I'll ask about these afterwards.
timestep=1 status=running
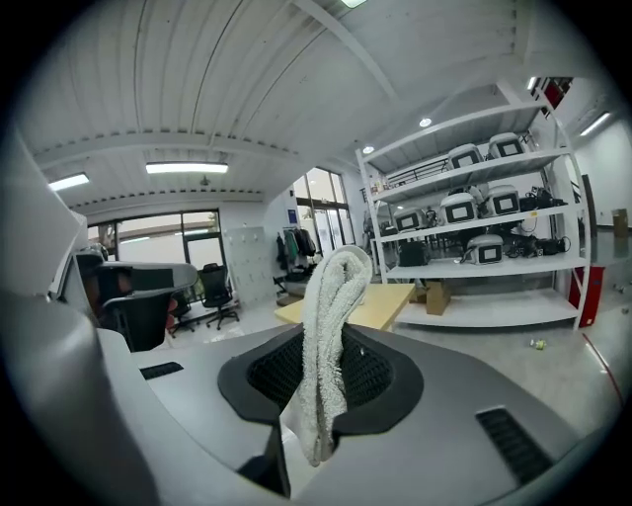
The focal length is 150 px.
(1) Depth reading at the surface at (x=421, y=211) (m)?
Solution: I'd say 1.28 m.
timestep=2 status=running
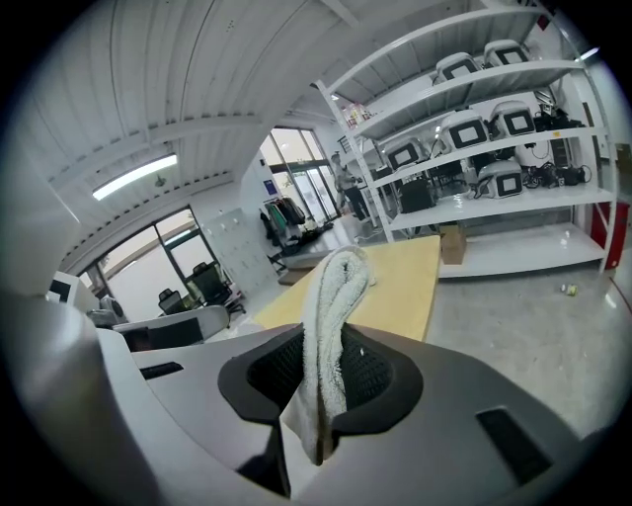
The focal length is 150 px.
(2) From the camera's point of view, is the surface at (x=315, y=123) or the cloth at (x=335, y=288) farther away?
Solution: The surface at (x=315, y=123), it's more distant.
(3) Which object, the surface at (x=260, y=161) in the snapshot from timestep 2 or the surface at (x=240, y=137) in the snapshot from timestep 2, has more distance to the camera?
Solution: The surface at (x=260, y=161) in the snapshot from timestep 2 is farther.
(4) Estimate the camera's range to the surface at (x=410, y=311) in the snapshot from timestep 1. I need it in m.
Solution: I'd say 1.40 m.
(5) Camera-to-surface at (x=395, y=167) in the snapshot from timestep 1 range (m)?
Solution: About 1.61 m from the camera.
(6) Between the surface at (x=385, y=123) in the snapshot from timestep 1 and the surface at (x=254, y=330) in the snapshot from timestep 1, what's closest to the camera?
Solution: That would be the surface at (x=385, y=123) in the snapshot from timestep 1.
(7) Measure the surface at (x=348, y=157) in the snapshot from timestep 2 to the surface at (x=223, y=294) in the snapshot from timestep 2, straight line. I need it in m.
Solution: Approximately 6.57 m.
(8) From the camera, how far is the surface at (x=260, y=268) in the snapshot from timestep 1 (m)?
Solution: About 3.30 m.
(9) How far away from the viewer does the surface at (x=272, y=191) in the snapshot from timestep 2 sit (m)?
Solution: Roughly 3.95 m from the viewpoint.
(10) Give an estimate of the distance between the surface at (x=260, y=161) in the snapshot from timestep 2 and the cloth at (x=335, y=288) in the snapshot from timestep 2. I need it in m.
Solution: The distance is about 4.88 m.
